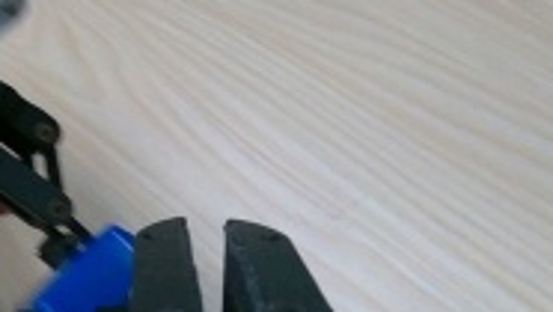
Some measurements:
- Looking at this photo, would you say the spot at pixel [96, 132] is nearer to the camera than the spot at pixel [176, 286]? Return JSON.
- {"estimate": false}
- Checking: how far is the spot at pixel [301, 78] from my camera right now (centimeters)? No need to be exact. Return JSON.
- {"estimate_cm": 33}
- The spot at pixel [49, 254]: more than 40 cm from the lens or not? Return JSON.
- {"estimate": false}
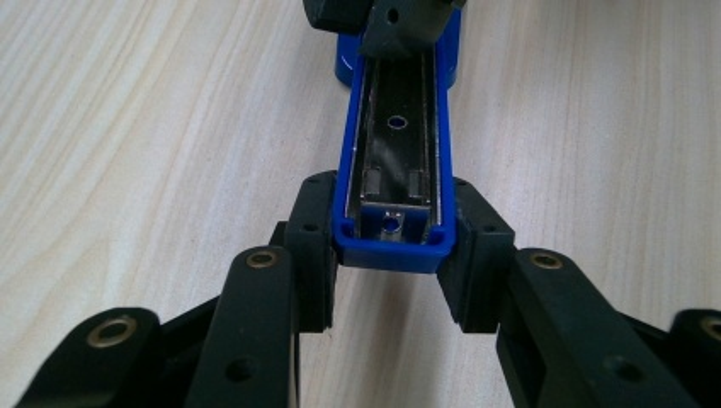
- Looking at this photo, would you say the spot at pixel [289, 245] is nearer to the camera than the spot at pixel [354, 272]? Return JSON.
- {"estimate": true}
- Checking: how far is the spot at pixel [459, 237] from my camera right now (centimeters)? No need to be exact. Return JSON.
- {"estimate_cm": 7}
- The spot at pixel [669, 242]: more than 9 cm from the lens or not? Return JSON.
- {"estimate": true}
